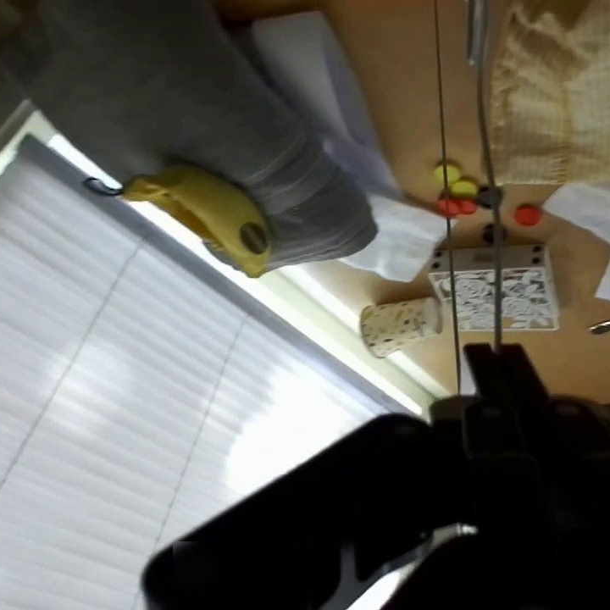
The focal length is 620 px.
Edge to edge, how wide is the paper cup? [meters] Tell me briefly.
Around 0.07 m across.
The paper cup length? [meters] Tell me briefly.
About 0.12 m, I think.
